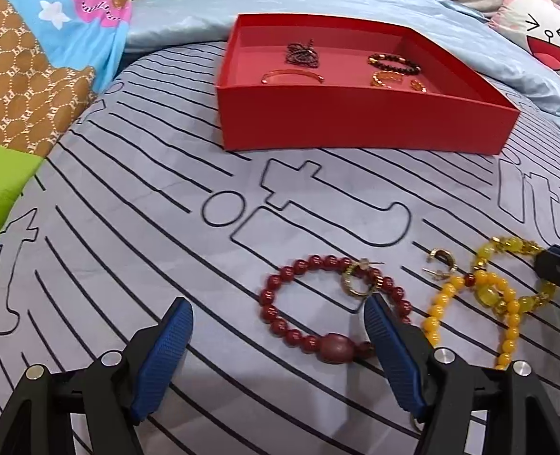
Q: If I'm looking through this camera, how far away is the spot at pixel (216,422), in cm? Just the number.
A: 9.8
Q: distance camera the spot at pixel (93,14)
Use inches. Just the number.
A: 12.5
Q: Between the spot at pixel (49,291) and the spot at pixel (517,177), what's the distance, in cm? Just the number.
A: 35.7
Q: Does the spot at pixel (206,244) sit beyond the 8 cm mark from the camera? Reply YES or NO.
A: YES
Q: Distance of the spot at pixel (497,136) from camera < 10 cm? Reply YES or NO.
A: NO
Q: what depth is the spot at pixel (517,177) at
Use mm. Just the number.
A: 194
